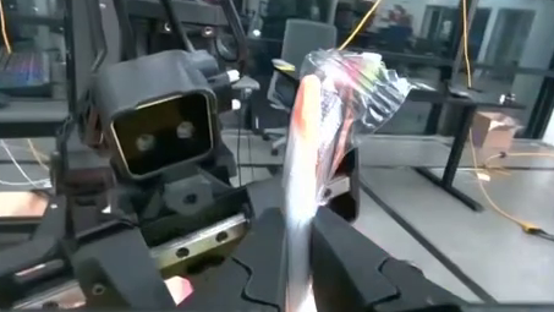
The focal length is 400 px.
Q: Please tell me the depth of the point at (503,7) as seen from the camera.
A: ~158.3 in
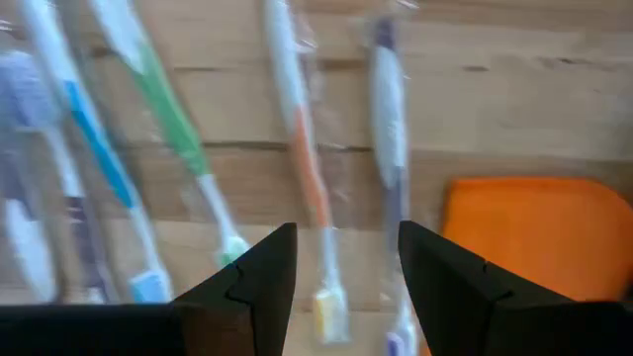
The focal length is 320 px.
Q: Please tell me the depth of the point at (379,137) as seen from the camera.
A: ~5.7 in
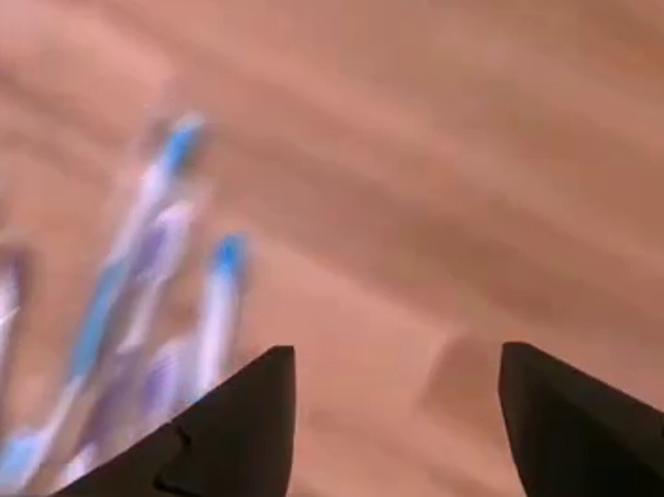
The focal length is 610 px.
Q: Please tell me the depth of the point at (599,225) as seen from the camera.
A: ~7.8 in
